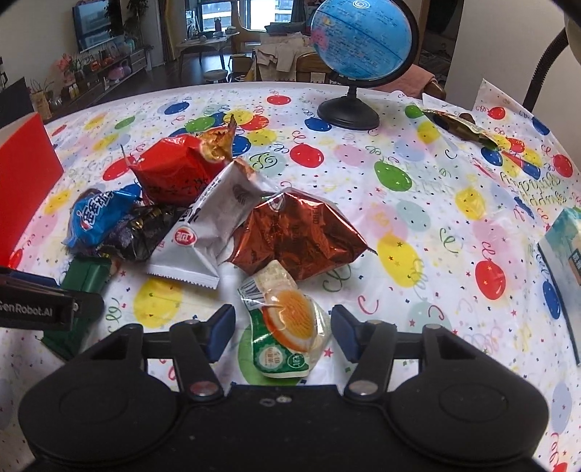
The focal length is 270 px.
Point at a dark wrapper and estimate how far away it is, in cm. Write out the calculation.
Pixel: (295, 228)
Edge pixels: (257, 205), (317, 273)
Apparent size = √((317 - 257)² + (273 - 205)²) = 91 px
Actual size ≈ 5.7 cm
Distance = focal length · actual size / apparent size = 270 · 5.7 / 91 = 16.9 cm
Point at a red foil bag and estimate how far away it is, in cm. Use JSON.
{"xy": [174, 171], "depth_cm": 17.5}
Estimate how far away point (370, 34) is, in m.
0.227
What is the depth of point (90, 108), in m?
0.456
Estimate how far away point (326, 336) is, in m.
0.162
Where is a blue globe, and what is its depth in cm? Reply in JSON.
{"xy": [362, 38], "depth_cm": 23.3}
